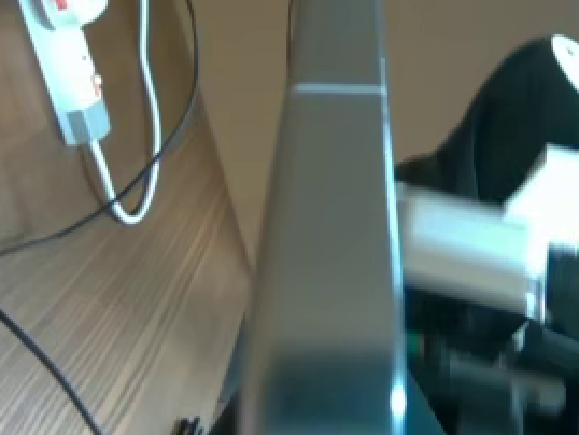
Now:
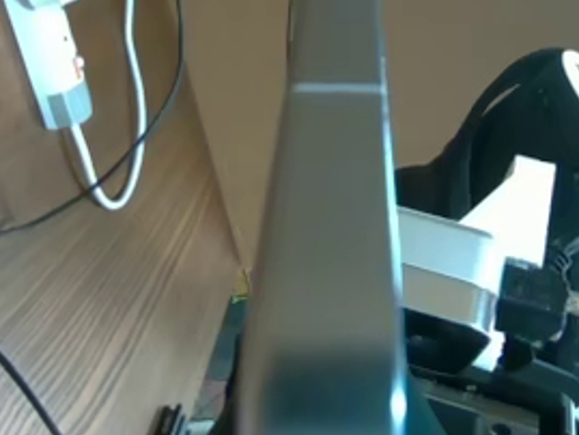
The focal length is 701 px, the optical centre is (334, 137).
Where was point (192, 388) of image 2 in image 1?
[209, 403]
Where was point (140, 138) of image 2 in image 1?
[156, 156]
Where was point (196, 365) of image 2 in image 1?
[212, 380]
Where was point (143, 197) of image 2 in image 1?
[159, 212]
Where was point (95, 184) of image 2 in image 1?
[114, 199]
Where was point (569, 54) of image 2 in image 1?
moved
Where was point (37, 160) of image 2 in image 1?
[57, 175]
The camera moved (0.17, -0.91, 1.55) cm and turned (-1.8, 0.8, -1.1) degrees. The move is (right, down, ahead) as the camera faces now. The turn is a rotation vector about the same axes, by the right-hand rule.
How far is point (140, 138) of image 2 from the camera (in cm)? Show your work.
In image 1: (156, 156)
Lens distortion: small
Corrected for the turn = (156, 156) rotated by (1.8, -0.8, 1.1) degrees = (145, 130)
Parallax in y = 130 - 138 = -8 px, too small to triangulate
Depth by eye ≈ 76.1 cm
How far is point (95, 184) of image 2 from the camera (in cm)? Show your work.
In image 1: (114, 199)
Lens distortion: small
Corrected for the turn = (114, 199) rotated by (1.8, -0.8, 1.1) degrees = (103, 173)
Parallax in y = 173 - 184 = -11 px
Pixels from centre = 173 - 137 = 36 px
Depth = (focal length × move down - pixels from centre × move ahead) / parallax = (701 × (-0.91) - 36 × 1.55) / (-11) = (-637.91 - 55.8) / (-11) = -693.71 / (-11) = 63.1 cm
